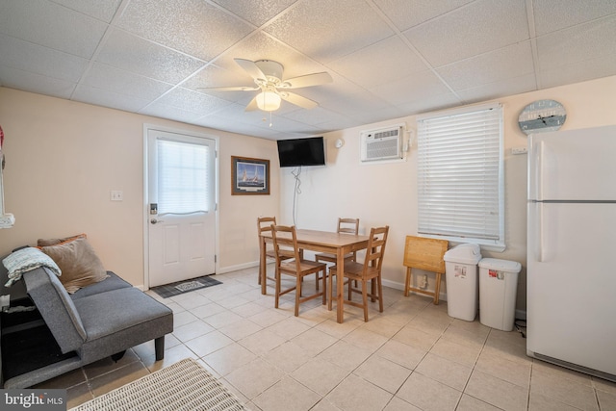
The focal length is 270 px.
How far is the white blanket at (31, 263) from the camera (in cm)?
178.6
